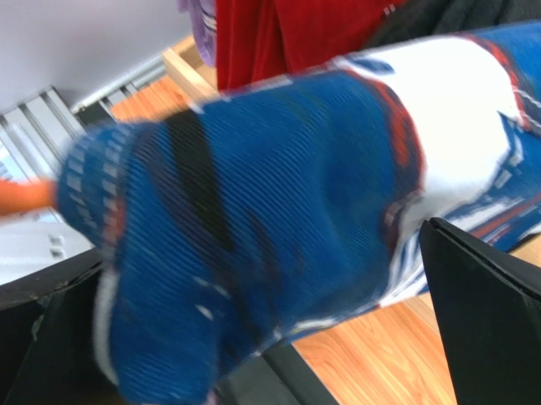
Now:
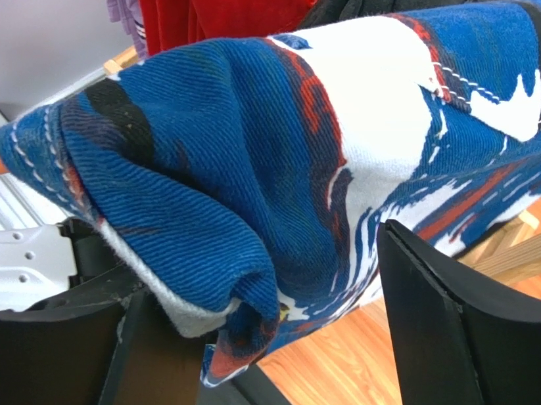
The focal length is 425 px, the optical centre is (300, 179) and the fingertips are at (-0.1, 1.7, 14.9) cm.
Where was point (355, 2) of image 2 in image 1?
[466, 0]
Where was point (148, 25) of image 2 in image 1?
[222, 17]
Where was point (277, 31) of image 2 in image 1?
[355, 28]
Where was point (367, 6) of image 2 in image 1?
[479, 4]
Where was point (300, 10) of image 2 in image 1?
[379, 1]
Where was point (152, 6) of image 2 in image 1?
out of view
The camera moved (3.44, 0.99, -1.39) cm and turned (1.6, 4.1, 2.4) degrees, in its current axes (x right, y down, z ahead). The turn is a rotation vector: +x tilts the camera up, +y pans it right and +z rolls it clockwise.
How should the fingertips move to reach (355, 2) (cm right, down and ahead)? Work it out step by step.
In image 1: (466, 0)
Lens distortion: small
With the camera's turn undone = (466, 0) rotated by (-1.6, -4.1, -2.4) degrees = (423, 12)
Shift in x = 423 - 355 = 68 px
Pixels from centre = 423 - 300 = 123 px
Depth = (focal length * move right - pixels from centre * move ahead) / shift = (425 * 3.44 - 123 * (-1.39)) / 68 = (1462 - (-170.97)) / 68 = 1632.97 / 68 = 24.0 cm
Right of the camera = (x - centre x) * depth / focal length = (355 - 300) * 24.0 / 425 = 3.1 cm
Down from the camera = (y - centre y) * depth / focal length = (2 - 179) * 24.0 / 425 = -10.0 cm
Offset = (right, down, depth) - fingertips = (3.1, -10.0, 24.0) - (-0.1, 1.7, 14.9) = (3.2, -11.7, 9.1) cm
Between the fingers? no
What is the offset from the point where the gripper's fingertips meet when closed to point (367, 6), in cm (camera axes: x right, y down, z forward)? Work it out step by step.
In image 1: (479, 4)
Lens distortion: small
With the camera's turn undone = (479, 4) rotated by (-1.6, -4.1, -2.4) degrees = (436, 16)
Shift in x = 436 - 367 = 69 px
Pixels from centre = 436 - 300 = 136 px
Depth = (focal length * move right - pixels from centre * move ahead) / shift = (425 * 3.44 - 136 * (-1.39)) / 69 = (1462 - (-189.04)) / 69 = 1651.04 / 69 = 23.9 cm
Right of the camera = (x - centre x) * depth / focal length = (367 - 300) * 23.9 / 425 = 3.8 cm
Down from the camera = (y - centre y) * depth / focal length = (6 - 179) * 23.9 / 425 = -9.7 cm
Offset = (right, down, depth) - fingertips = (3.8, -9.7, 23.9) - (-0.1, 1.7, 14.9) = (3.9, -11.4, 9.0) cm
Between the fingers? no
